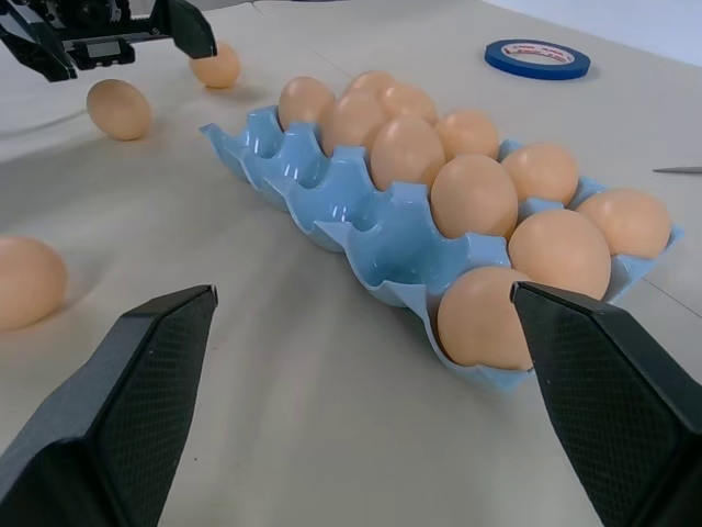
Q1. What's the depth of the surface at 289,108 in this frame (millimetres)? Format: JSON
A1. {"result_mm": 264}

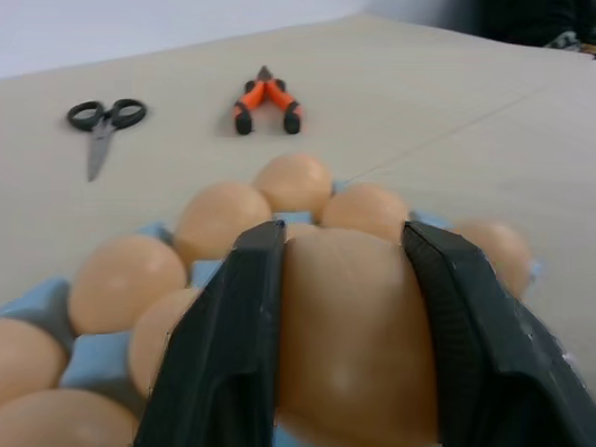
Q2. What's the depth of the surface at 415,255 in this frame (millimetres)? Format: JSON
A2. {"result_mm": 85}

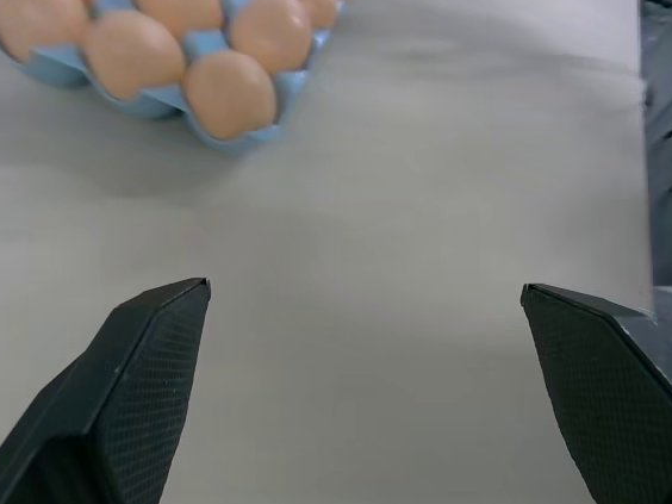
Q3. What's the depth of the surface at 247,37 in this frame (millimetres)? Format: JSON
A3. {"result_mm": 250}

